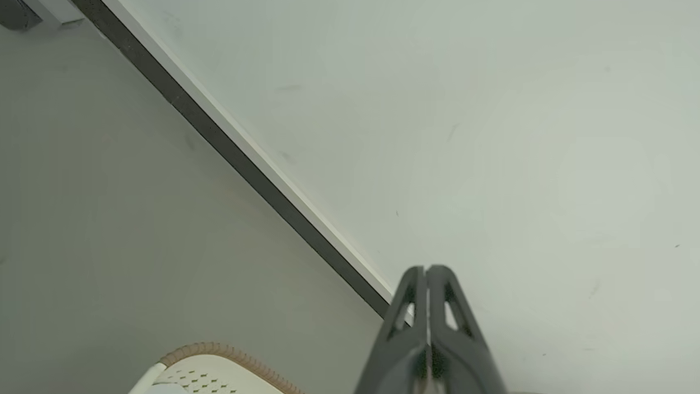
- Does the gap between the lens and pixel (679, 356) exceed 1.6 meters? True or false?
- False
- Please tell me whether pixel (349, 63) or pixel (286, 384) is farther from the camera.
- Pixel (349, 63)
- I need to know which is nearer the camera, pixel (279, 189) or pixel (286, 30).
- Pixel (286, 30)
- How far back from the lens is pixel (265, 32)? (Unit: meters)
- 0.656 meters
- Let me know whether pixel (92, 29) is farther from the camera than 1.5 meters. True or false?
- False
